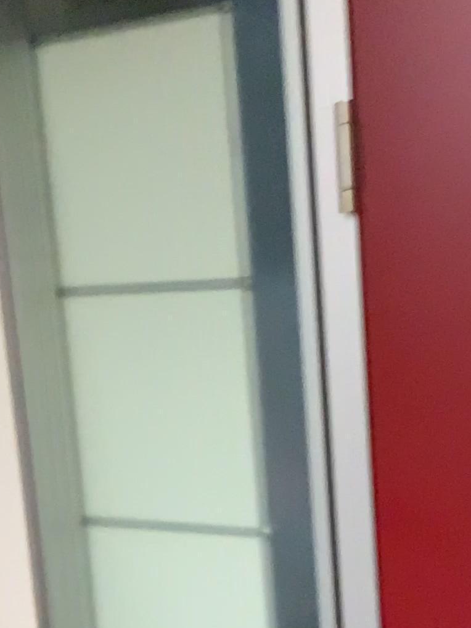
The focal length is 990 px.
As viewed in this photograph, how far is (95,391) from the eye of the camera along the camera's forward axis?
1.47 metres

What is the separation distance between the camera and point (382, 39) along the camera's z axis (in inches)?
43.8

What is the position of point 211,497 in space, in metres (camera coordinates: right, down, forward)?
(-0.04, 0.26, 1.41)

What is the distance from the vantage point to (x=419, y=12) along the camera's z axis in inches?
42.9

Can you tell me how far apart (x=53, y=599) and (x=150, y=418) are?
1.01 ft

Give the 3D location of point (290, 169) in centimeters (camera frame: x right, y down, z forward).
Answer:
(7, -18, 122)

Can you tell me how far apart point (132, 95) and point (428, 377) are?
23.1 inches

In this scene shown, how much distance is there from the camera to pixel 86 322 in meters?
1.47

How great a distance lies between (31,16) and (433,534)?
92cm

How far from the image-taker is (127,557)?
4.86 feet

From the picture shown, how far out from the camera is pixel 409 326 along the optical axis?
113cm

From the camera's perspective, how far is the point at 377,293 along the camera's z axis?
3.75 feet

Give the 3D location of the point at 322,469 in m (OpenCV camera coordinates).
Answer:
(0.11, 0.19, 1.19)

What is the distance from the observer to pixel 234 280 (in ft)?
4.43

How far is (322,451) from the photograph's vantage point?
1190 mm
